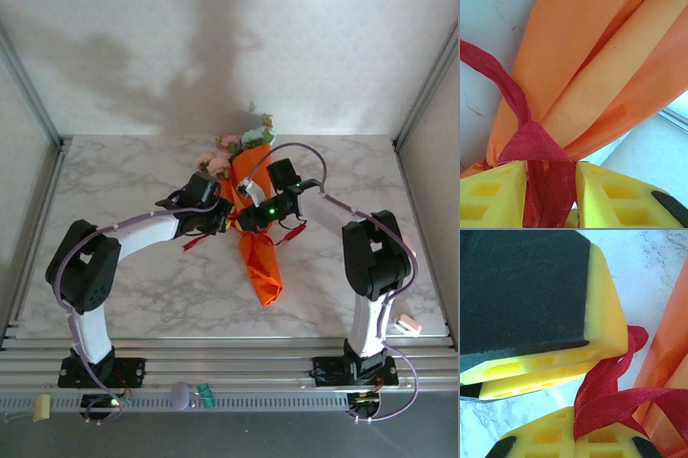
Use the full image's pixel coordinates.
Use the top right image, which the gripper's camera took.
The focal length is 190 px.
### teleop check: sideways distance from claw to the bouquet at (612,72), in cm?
About 4.0 centimeters to the right, I think.

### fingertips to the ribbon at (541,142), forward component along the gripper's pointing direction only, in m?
0.007 meters in the pointing direction.

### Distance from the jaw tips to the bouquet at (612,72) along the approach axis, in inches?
2.1 inches.

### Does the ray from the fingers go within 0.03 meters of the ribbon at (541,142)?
yes

